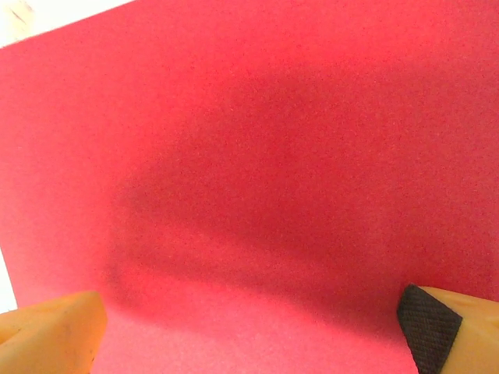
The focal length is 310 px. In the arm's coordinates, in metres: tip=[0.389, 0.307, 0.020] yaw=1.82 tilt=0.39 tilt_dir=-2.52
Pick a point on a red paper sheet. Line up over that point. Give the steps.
Red paper sheet: at (246, 169)
Going straight down, the gripper lands at: (258, 293)
Offset right in the picture ≈ -0.003 m
Offset up in the picture ≈ 0.041 m
Picture right, in the arm's axes = (cos(yaw), sin(yaw)) = (cos(1.82), sin(1.82)) = (-0.247, 0.969)
Picture up, in the arm's axes = (-sin(yaw), cos(yaw)) = (-0.969, -0.247)
Move = offset right × picture right + offset up × picture up = -0.003 × (-0.247, 0.969) + 0.041 × (-0.969, -0.247) = (-0.039, -0.013) m
Goal = tip + move = (0.389, 0.307) + (-0.039, -0.013) = (0.350, 0.294) m
Distance to move = √((-0.039)² + (-0.013)²) = 0.041 m
Lined up before the move (within 0.02 m)? 0.041 ≥ 0.02, so no
